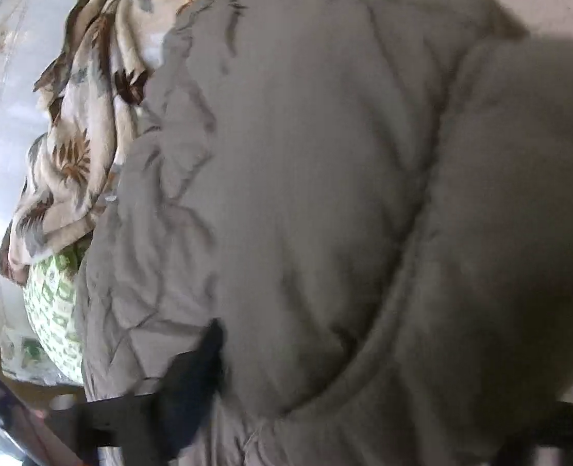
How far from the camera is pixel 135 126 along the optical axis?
395 millimetres

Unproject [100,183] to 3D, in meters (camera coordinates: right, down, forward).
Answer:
(-0.290, -0.076, 0.427)

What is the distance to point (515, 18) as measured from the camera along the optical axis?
3.80 inches

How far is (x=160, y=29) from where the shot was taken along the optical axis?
33.1 centimetres

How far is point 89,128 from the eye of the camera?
422mm

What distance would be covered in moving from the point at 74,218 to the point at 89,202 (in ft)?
0.142

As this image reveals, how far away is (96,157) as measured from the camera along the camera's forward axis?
42.1cm

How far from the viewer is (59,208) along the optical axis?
1.429 ft

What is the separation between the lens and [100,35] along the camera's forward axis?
0.342 metres

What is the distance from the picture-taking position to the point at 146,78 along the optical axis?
1.194 feet

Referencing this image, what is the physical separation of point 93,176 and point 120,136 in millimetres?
86

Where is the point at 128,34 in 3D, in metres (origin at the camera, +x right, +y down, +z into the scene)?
(-0.229, -0.270, 0.338)

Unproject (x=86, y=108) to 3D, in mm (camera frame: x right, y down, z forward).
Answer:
(-331, -198, 411)

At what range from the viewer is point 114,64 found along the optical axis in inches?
14.12
